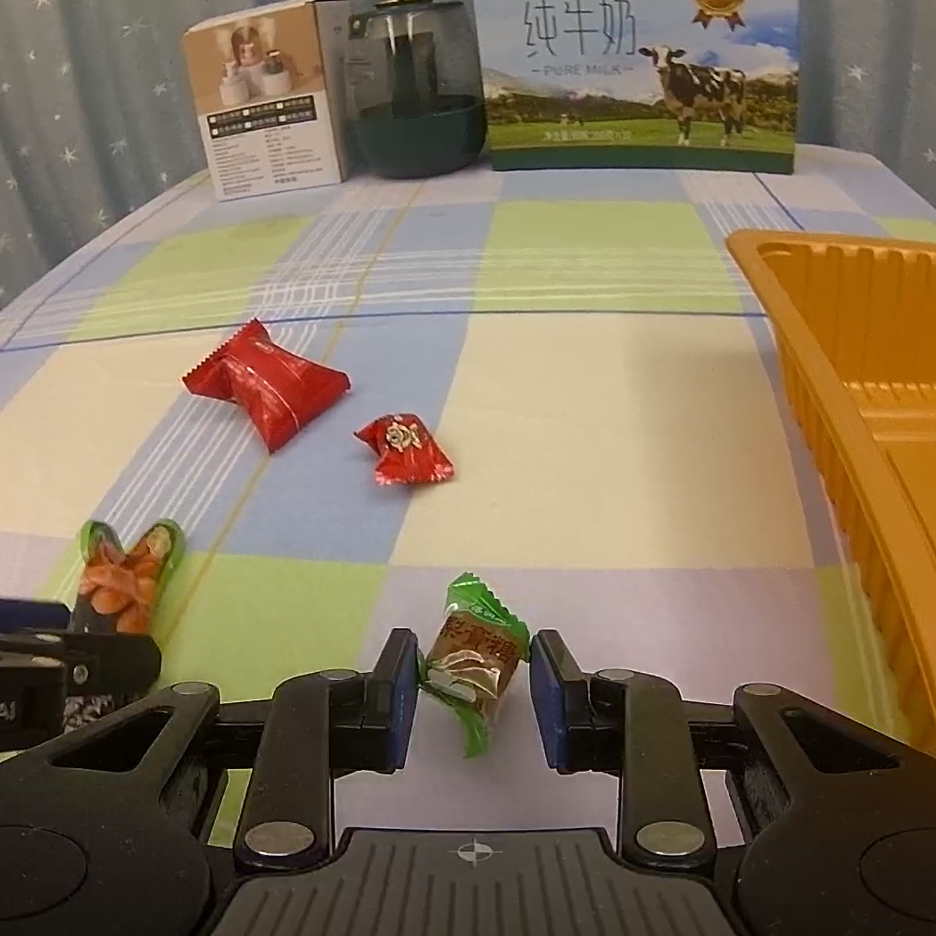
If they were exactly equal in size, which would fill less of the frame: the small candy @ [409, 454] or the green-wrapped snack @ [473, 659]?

the small candy

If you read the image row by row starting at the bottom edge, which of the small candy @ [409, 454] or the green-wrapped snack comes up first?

the green-wrapped snack

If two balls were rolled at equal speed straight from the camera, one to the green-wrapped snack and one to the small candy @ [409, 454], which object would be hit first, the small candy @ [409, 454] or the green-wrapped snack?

the green-wrapped snack

